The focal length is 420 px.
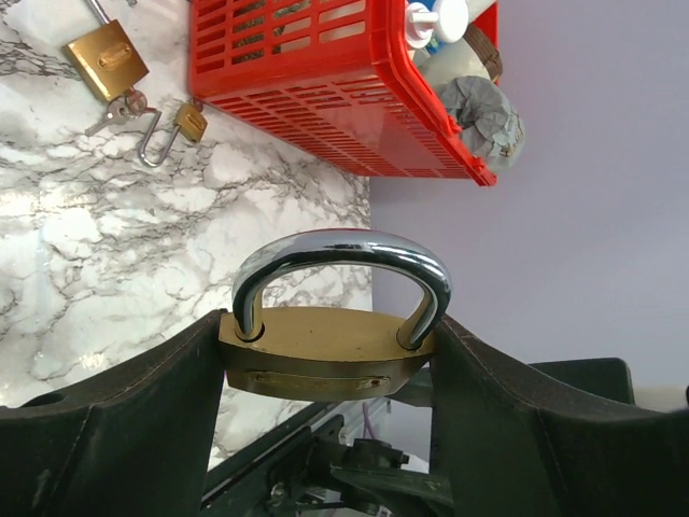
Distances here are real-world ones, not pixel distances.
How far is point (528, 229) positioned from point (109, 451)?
76.0cm

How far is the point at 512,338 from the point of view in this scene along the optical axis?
2.483ft

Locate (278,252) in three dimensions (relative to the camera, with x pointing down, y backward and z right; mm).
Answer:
(-2, -90, -15)

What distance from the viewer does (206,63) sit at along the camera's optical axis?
39.6cm

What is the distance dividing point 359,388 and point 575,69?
76.3 cm

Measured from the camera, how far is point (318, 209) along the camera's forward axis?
64.9 cm

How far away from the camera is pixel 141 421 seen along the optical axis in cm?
7.9

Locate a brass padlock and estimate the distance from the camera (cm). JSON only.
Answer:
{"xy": [322, 361], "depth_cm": 11.4}

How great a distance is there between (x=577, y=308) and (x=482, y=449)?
72.6 centimetres

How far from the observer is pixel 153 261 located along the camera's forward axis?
0.389 metres

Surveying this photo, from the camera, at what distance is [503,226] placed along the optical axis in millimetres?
753

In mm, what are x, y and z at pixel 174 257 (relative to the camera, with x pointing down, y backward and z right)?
(-6, -410, -168)

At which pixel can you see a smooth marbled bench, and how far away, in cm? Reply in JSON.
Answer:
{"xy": [109, 249], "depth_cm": 35.0}

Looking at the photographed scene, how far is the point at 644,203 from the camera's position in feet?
2.148

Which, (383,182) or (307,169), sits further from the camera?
(383,182)

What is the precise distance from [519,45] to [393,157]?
0.358 m

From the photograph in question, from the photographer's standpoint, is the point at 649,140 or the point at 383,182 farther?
the point at 383,182

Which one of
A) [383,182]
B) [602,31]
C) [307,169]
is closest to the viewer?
[307,169]

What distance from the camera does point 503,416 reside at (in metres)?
0.070

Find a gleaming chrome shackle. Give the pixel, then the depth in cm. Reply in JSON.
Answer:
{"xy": [339, 251], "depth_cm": 8.6}

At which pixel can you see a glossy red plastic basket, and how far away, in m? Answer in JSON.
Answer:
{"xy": [322, 92], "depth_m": 0.371}
